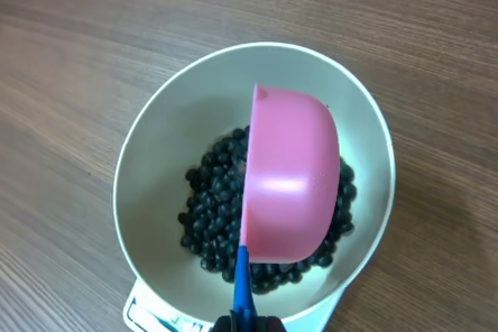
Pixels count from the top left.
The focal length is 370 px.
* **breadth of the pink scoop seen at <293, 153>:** 3cm
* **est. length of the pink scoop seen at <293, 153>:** 6cm
